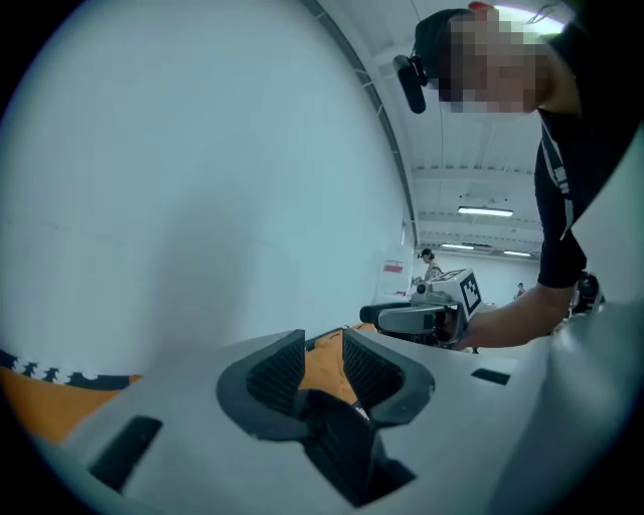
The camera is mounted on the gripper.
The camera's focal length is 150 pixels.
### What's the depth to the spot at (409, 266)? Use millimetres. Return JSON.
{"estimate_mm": 1162}

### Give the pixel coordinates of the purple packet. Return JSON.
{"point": null}

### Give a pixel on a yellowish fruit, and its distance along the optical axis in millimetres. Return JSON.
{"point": null, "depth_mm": null}

